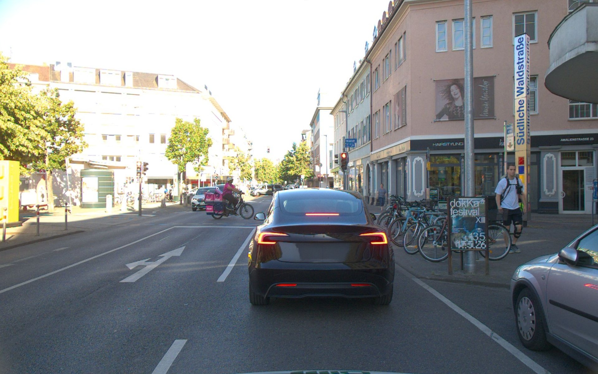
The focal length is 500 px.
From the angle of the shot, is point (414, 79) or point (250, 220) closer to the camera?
point (250, 220)

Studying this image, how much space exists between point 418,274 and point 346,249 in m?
3.42

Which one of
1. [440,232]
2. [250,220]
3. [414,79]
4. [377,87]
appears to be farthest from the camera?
[377,87]

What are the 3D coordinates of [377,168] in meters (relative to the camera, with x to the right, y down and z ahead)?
(5.47, -1.11, 37.40)

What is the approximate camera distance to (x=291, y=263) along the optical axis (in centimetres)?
582

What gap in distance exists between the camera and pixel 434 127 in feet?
88.8

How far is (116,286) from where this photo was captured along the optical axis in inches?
305

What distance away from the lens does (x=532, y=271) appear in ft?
15.9

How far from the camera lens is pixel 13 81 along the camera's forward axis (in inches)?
819

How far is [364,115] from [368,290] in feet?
126

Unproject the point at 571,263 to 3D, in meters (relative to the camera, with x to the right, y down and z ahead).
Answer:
(2.26, 0.64, 4.25)

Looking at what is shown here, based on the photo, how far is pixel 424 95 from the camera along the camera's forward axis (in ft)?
89.3

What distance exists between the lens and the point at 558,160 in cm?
2515

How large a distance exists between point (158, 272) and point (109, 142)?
249 feet

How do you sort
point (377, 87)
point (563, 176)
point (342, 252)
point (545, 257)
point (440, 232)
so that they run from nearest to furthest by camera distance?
point (545, 257) → point (342, 252) → point (440, 232) → point (563, 176) → point (377, 87)

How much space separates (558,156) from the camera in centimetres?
2516

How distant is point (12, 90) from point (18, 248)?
26.5 ft

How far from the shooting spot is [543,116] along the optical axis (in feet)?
83.2

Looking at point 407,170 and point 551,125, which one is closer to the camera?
point 551,125

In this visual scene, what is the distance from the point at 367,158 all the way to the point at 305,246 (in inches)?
1461

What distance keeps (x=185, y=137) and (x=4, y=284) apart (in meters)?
37.4

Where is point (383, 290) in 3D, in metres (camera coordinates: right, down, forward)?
(0.93, 1.18, 5.83)
